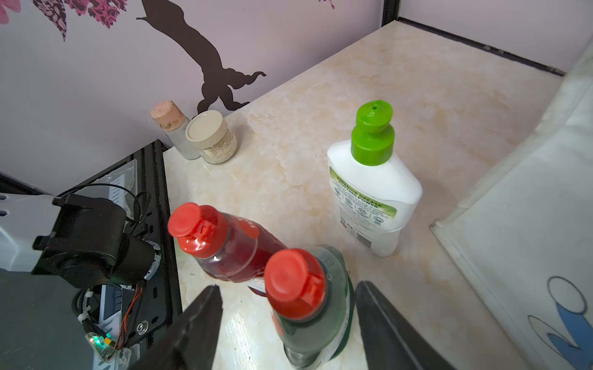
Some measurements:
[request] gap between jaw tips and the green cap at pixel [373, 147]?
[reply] 107 mm
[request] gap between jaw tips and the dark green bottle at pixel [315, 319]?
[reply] 29 mm
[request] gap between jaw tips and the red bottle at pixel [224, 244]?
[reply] 60 mm
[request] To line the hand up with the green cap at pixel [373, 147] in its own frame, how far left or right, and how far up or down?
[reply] 59 mm right, then 40 mm up
